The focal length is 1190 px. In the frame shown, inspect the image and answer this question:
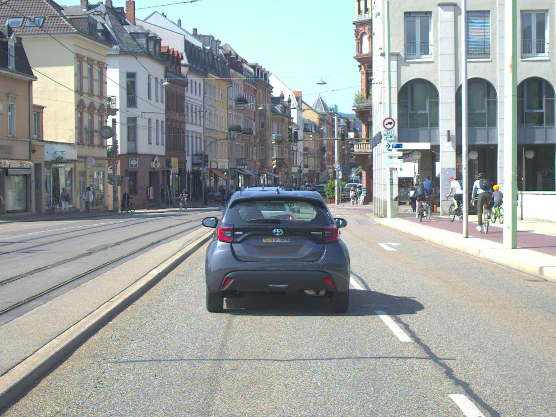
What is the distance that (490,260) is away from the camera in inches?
1011

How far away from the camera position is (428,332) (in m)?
12.7

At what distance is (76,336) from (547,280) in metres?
11.0

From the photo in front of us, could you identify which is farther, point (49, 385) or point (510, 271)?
point (510, 271)

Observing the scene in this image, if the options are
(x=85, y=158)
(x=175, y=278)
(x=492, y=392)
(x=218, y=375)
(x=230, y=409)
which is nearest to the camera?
(x=230, y=409)

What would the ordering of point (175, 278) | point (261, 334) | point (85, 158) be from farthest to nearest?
point (85, 158) → point (175, 278) → point (261, 334)

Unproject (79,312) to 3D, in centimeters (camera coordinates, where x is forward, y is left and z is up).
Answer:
(1393, 232, -121)

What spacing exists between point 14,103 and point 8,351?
192ft

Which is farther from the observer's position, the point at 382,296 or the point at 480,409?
the point at 382,296

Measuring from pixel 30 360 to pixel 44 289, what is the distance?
290 inches

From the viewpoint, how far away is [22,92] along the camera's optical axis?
68.6 metres

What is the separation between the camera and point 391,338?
39.8 feet

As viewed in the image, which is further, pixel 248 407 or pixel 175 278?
pixel 175 278

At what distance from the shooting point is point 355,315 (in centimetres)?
1428

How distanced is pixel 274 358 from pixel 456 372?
1.67m

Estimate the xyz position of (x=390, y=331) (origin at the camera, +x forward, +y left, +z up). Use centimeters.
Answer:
(1278, -120, -131)

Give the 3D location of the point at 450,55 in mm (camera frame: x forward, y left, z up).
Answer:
(58607, -8500, 7487)

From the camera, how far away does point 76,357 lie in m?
10.6

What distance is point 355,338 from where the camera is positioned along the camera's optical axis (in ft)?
40.4

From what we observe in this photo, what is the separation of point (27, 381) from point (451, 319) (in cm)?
649

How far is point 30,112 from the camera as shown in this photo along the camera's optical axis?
7002 centimetres

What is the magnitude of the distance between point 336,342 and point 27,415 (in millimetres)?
4392

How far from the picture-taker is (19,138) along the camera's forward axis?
67.9 metres
